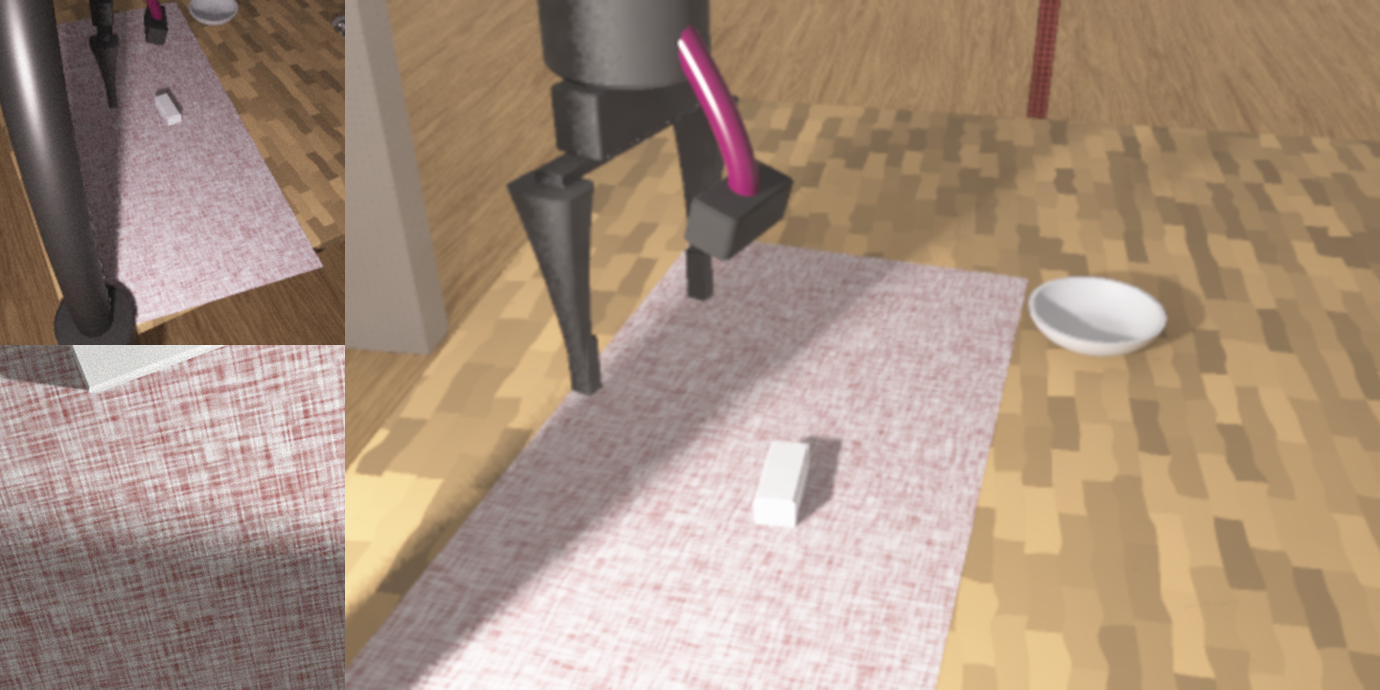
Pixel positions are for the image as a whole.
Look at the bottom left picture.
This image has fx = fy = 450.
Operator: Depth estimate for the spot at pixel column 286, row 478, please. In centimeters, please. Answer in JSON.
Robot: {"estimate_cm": 16.0}
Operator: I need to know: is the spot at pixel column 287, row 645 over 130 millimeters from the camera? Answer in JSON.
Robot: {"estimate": true}
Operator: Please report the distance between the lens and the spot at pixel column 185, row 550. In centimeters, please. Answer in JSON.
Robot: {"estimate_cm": 17.0}
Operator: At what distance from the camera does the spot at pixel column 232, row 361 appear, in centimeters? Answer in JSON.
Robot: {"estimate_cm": 15.0}
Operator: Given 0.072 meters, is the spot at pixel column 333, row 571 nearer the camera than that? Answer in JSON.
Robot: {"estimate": false}
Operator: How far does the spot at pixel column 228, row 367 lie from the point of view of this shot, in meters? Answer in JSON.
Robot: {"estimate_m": 0.151}
